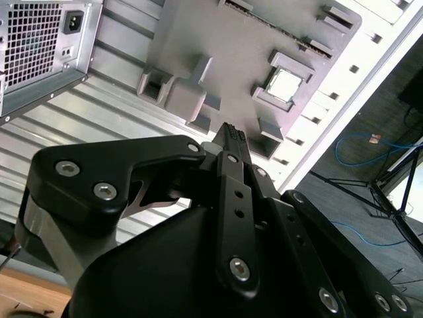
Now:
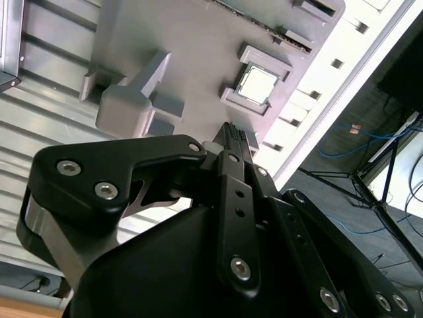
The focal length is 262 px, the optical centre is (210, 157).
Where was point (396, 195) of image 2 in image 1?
[417, 207]
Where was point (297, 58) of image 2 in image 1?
[319, 63]
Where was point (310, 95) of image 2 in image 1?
[330, 96]
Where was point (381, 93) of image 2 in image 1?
[402, 104]
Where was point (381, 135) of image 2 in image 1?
[401, 145]
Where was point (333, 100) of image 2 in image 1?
[350, 101]
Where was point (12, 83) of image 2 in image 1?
[83, 79]
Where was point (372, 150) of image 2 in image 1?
[392, 160]
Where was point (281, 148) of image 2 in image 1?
[302, 142]
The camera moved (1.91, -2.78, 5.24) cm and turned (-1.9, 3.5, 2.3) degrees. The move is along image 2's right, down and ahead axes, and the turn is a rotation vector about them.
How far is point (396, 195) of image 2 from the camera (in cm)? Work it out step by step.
In image 1: (417, 207)
Lens distortion: small
Corrected for the turn = (417, 207) rotated by (1.9, -3.5, -2.3) degrees = (393, 188)
Parallax in y = 188 - 195 = -7 px, too small to triangulate
Estimated depth ≈ 133.7 cm
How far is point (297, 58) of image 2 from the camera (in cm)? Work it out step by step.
In image 1: (319, 63)
Lens distortion: small
Corrected for the turn = (319, 63) rotated by (1.9, -3.5, -2.3) degrees = (298, 51)
Parallax in y = 51 - 58 = -7 px, too small to triangulate
Estimated depth ≈ 27.7 cm
